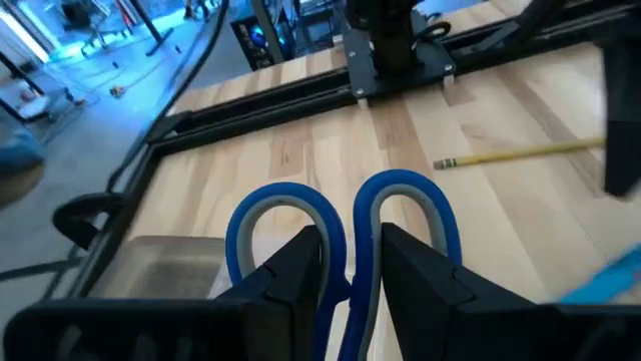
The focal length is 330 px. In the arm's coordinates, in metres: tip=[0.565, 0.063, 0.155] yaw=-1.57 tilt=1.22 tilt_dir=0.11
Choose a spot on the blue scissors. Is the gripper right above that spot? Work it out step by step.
Blue scissors: at (341, 231)
Where the gripper would land: (352, 240)
Offset right in the image ~ -0.001 m
Offset up in the image ~ -0.005 m (measured parallel to the ground, though from here the point appears above the landing spot)
Image right, in the arm's axes = (cos(yaw), sin(yaw)) = (cos(-1.57), sin(-1.57)) = (0.001, -1.000)
Image up, in the arm's axes = (-sin(yaw), cos(yaw)) = (1.000, 0.001)
Move = offset right * image right + offset up * image up = -0.001 * (0.001, -1.000) + (-0.005) * (1.000, 0.001) = (-0.005, 0.001) m
Target = tip + move = (0.565, 0.063) + (-0.005, 0.001) = (0.560, 0.064) m
Distance to move = sqrt((-0.005)**2 + 0.001**2) = 0.005 m
Lined up (within 0.02 m)? 0.005 < 0.02, so yes
